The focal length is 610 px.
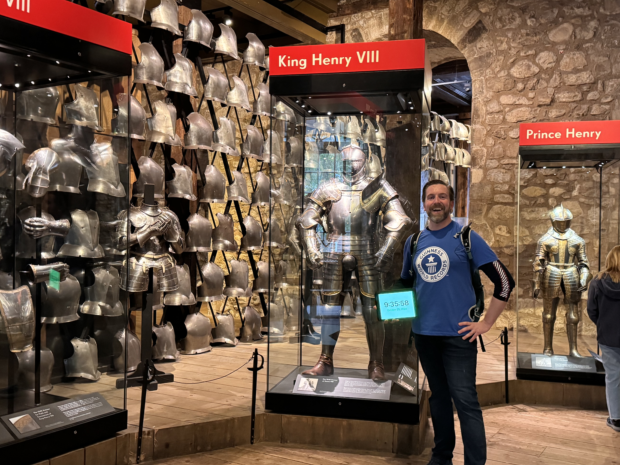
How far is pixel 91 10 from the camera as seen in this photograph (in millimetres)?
3238

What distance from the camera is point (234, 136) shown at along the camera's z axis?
20.6 ft

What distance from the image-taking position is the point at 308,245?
4.04 m

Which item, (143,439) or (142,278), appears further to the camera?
(142,278)

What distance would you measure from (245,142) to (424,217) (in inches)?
121

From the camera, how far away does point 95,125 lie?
137 inches

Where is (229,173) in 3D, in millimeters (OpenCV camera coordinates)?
(-841, -620, 6390)

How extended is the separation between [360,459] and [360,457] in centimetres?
4

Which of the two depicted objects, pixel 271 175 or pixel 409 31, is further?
pixel 409 31

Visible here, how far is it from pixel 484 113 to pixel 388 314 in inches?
207

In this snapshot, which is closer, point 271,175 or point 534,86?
point 271,175

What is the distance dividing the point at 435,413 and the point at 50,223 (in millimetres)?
2279

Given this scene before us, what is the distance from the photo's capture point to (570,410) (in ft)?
16.0

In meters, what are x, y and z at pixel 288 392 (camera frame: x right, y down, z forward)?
(-0.14, 1.03, 3.92)

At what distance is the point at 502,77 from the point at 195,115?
4.10 m

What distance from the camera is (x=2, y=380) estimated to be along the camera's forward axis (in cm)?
320

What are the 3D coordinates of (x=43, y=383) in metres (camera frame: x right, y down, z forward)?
(-1.47, 0.83, 3.37)

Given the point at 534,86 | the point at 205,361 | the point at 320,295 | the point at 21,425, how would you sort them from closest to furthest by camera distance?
1. the point at 21,425
2. the point at 320,295
3. the point at 205,361
4. the point at 534,86

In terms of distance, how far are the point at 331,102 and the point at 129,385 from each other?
100 inches

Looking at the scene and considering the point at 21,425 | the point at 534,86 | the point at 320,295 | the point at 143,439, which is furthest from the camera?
the point at 534,86

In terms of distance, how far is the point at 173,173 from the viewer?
551 cm

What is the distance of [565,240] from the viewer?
5.34 meters

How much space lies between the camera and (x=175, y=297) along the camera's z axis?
5.41m
